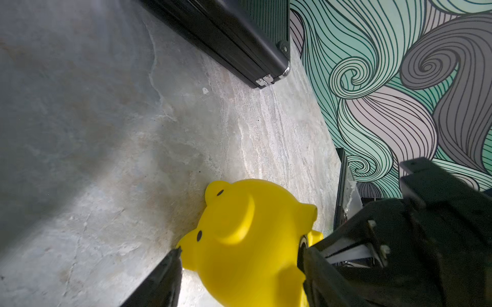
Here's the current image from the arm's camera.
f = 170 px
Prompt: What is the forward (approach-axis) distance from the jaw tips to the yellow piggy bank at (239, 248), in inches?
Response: 0.6 in

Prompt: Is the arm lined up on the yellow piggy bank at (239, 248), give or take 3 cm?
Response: yep

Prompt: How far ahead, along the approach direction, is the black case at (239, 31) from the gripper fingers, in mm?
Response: 156 mm

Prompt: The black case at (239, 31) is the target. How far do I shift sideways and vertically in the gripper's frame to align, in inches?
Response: 0.1 in to the left / 4.6 in up

